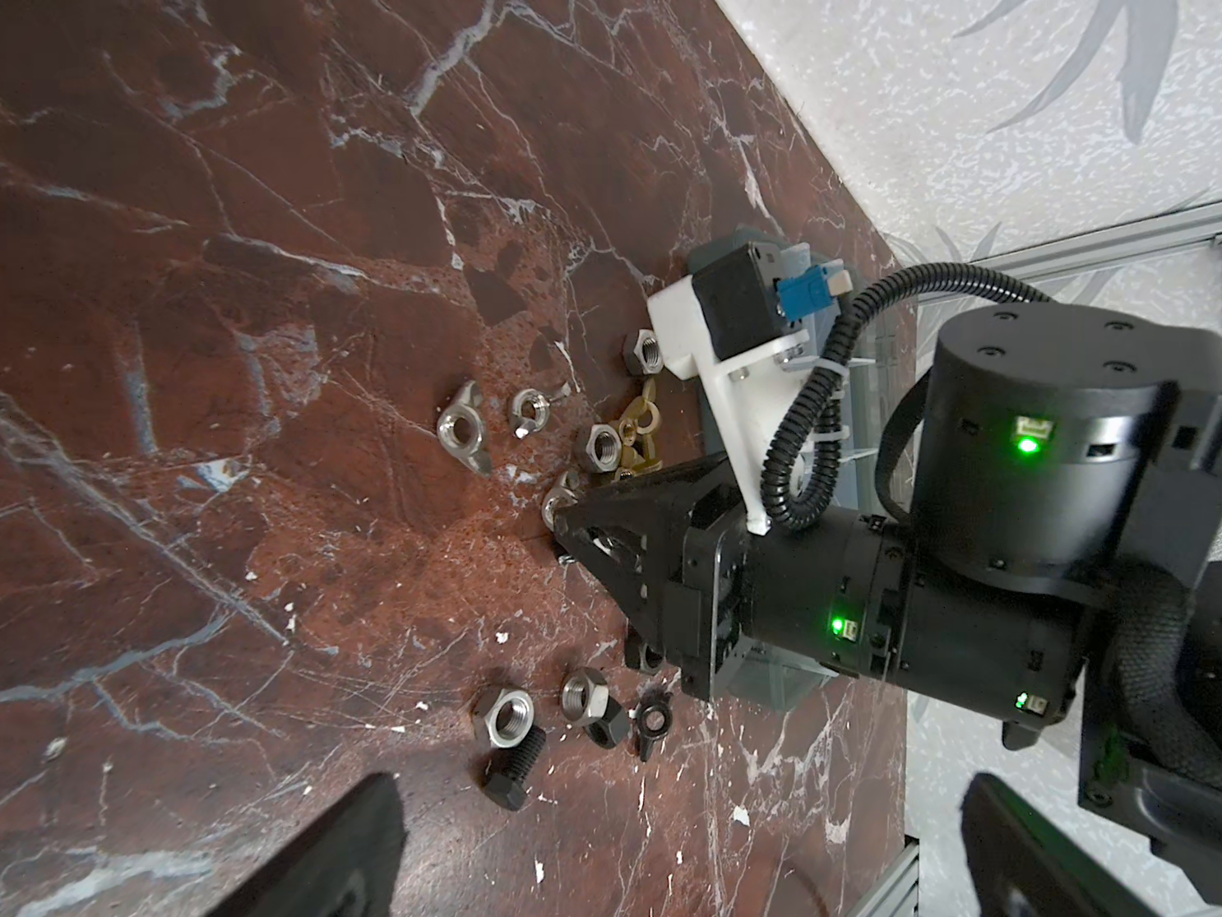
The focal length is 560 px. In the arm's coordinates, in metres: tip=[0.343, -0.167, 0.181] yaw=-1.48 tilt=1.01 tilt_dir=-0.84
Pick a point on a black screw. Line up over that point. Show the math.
Black screw: at (506, 779)
Spot straight below the gripper: (306, 668)
Offset right in the image ≈ 0.074 m
Offset up in the image ≈ -0.056 m
Image right, in the arm's axes = (cos(yaw), sin(yaw)) = (cos(-1.48), sin(-1.48)) = (0.091, -0.996)
Image up, in the arm's axes = (-sin(yaw), cos(yaw)) = (0.996, 0.091)
Move = offset right * image right + offset up * image up = 0.074 * (0.091, -0.996) + (-0.056) * (0.996, 0.091) = (-0.049, -0.079) m
Goal = tip + move = (0.343, -0.167) + (-0.049, -0.079) = (0.294, -0.246) m
Distance to move = sqrt((-0.049)^2 + (-0.079)^2) = 0.093 m
Lined up already (within 0.02 m)? 0.093 >= 0.02, so no
